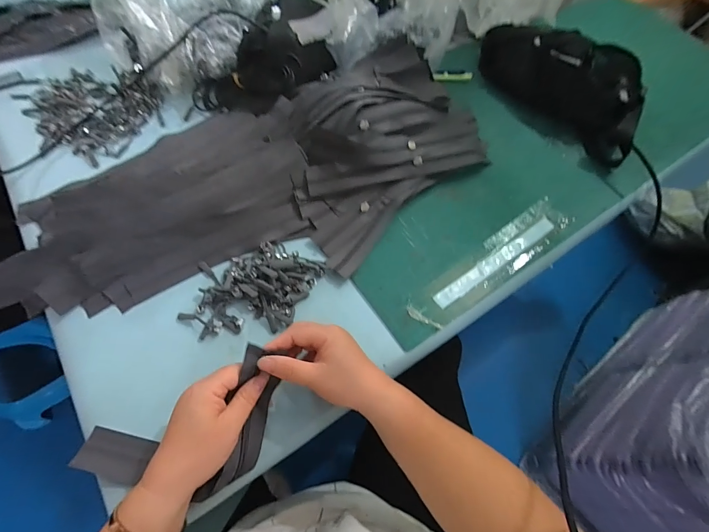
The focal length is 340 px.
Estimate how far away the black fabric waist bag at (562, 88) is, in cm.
58.2
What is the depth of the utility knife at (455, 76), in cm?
61.9
